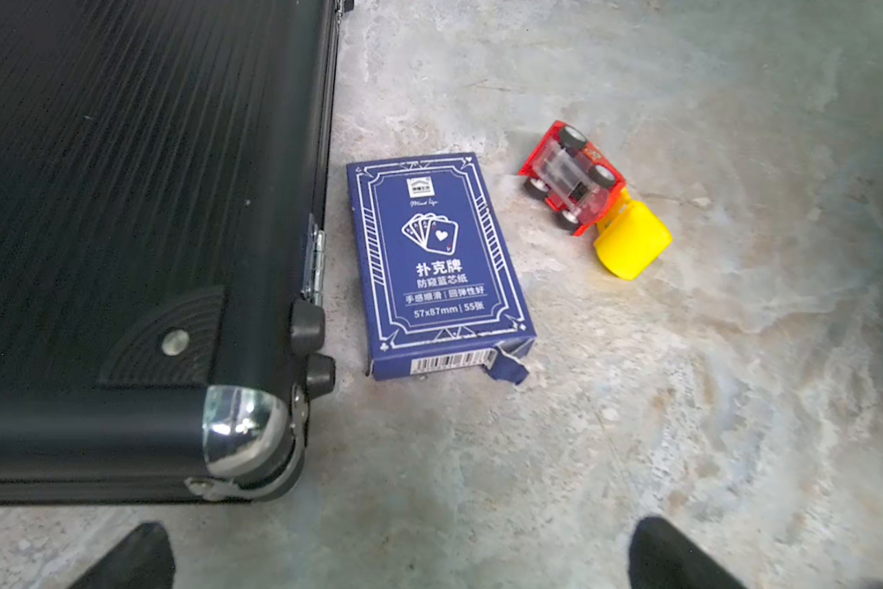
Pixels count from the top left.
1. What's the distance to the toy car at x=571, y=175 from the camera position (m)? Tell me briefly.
Depth: 0.205 metres.
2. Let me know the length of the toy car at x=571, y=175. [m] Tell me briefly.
Roughly 0.042 metres.
